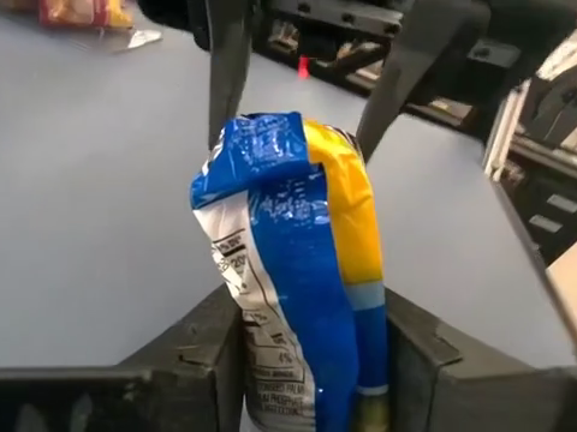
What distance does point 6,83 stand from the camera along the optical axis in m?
0.282

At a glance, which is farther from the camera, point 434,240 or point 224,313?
point 434,240

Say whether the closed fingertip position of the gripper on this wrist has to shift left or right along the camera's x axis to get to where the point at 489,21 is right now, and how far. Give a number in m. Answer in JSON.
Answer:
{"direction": "right", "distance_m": 0.076}

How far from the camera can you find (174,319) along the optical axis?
18.0cm

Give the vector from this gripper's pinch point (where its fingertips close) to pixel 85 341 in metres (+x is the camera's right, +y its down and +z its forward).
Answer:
(-0.087, 0.032, 0.046)

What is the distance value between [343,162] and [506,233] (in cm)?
36.9

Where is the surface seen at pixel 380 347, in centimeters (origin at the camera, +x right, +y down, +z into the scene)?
(1.8, 2.6, 7.8)

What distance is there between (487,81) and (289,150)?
0.479ft

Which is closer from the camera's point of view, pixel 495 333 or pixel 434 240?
pixel 495 333

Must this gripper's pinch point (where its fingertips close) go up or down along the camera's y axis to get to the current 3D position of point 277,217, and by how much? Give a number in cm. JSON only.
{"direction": "up", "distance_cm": 2.0}

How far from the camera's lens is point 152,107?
1.093ft

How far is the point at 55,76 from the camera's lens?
0.316 m

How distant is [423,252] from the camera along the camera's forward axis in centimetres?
30.6

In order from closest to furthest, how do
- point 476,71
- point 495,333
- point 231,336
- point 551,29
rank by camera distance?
point 231,336
point 551,29
point 476,71
point 495,333

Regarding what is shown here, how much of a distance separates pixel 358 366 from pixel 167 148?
0.253 meters

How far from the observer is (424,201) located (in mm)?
378

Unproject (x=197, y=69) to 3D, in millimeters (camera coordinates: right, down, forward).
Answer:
(-105, -169, 442)

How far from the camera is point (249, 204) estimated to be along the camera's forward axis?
0.247ft

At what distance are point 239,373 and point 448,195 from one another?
1.216ft

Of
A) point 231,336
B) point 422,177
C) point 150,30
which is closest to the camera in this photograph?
point 231,336

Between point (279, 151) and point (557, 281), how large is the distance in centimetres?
36.3

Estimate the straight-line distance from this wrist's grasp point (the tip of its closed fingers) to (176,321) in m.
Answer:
0.094

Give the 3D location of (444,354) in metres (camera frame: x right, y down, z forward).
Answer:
(0.025, 0.022, 0.063)

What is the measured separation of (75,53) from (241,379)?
1.284 ft

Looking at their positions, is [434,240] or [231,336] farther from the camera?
[434,240]

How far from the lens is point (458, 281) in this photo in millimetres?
292

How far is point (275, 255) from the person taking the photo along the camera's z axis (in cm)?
7.4
